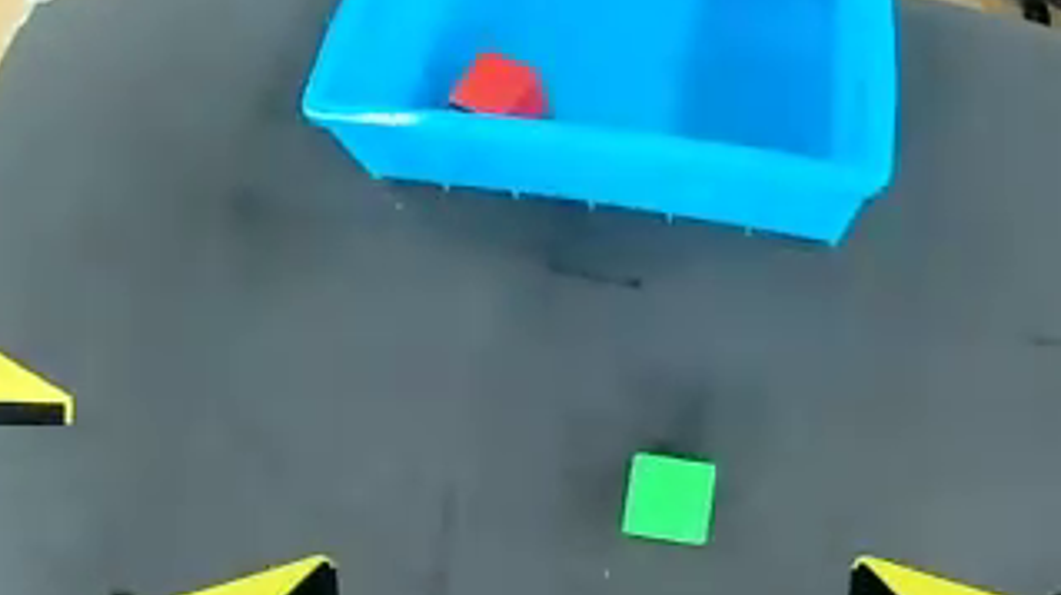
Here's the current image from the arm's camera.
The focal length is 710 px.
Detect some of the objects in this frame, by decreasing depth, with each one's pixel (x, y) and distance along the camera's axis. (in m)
1. red cube: [493, 81], 0.287 m
2. green cube: [666, 496], 0.241 m

